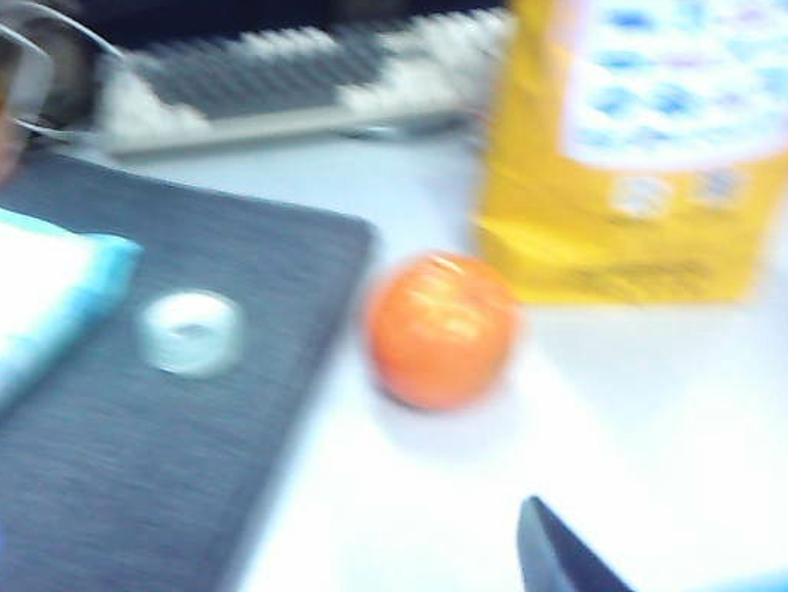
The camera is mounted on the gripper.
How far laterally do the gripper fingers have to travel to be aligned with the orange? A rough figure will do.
Right: 6 cm
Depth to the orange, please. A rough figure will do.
Approx. 31 cm
